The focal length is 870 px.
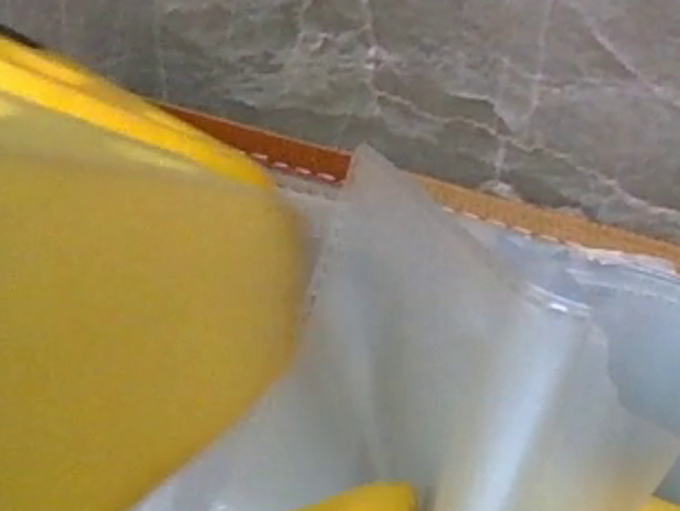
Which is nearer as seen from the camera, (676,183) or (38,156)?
(38,156)

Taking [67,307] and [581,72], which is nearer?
[67,307]

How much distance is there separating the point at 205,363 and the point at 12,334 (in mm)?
17

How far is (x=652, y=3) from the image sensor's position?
88 millimetres

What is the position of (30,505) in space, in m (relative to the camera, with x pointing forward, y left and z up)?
(0.056, 0.018, -0.015)

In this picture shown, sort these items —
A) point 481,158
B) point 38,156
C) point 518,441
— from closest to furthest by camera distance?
1. point 38,156
2. point 518,441
3. point 481,158

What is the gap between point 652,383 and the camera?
0.085 m

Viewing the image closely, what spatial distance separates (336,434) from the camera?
99 mm

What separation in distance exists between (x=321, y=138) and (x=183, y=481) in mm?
47

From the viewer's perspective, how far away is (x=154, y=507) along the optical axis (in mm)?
121

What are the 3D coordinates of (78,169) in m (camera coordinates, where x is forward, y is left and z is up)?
(0.055, 0.015, 0.005)

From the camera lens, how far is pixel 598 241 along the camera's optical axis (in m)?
0.093

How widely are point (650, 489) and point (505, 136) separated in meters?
0.041

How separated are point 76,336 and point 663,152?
6.1cm

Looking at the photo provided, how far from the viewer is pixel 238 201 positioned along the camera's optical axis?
0.067 meters

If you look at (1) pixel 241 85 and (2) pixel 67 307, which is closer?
(2) pixel 67 307

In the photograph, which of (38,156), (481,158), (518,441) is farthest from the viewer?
(481,158)

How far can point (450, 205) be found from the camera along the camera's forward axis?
10.1 centimetres

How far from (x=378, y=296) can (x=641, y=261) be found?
29mm

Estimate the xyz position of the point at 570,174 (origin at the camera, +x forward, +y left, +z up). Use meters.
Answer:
(0.094, -0.026, 0.009)

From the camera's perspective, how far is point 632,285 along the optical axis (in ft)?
0.293

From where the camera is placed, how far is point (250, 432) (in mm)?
109
